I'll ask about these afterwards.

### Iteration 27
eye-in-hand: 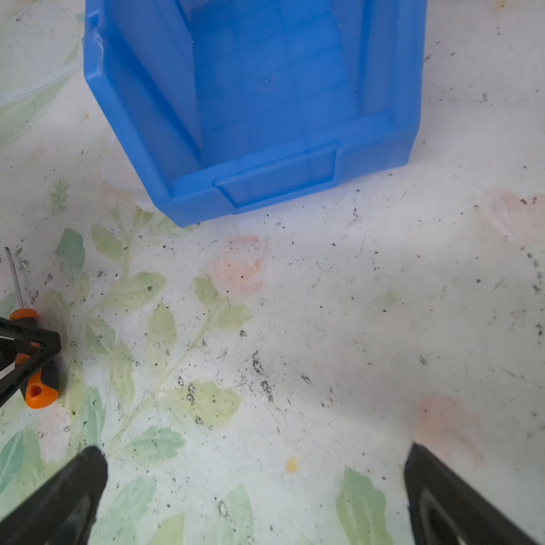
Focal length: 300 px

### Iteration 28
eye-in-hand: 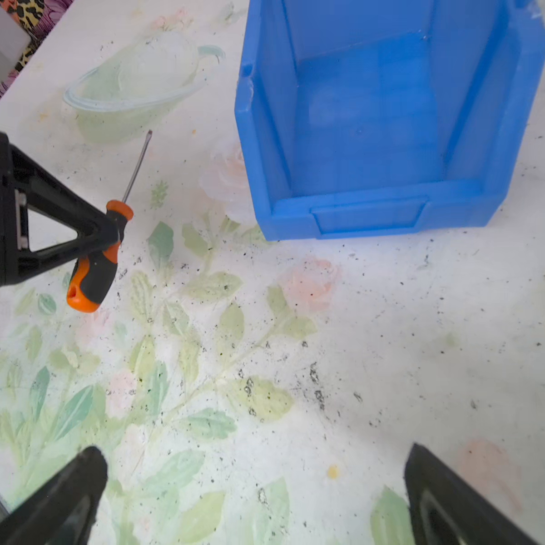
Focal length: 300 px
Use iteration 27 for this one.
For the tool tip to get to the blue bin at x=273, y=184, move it 1 centimeter right, 6 centimeters up and 13 centimeters forward.
